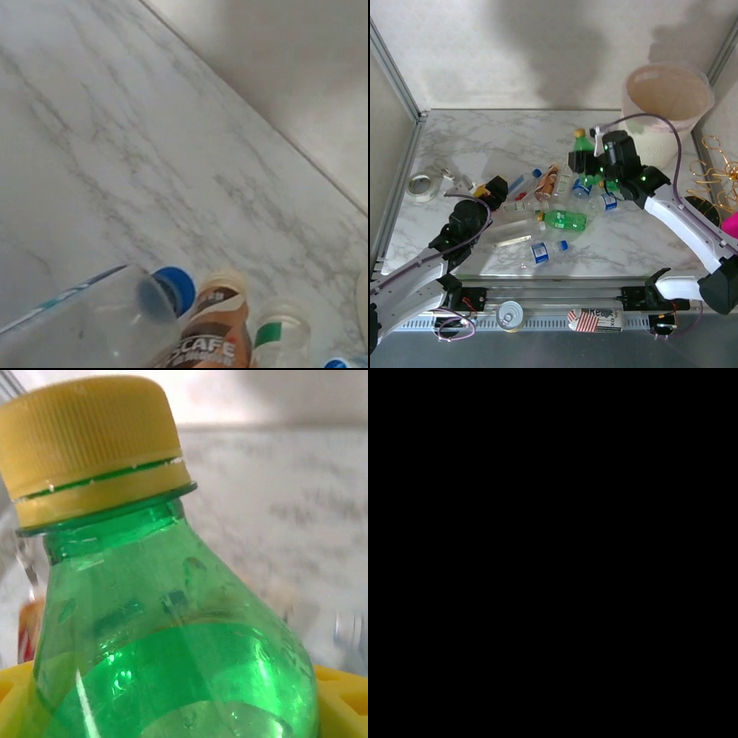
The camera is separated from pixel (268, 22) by 0.567 m.
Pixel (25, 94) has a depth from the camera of 0.352 m.
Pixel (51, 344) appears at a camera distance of 0.215 m.
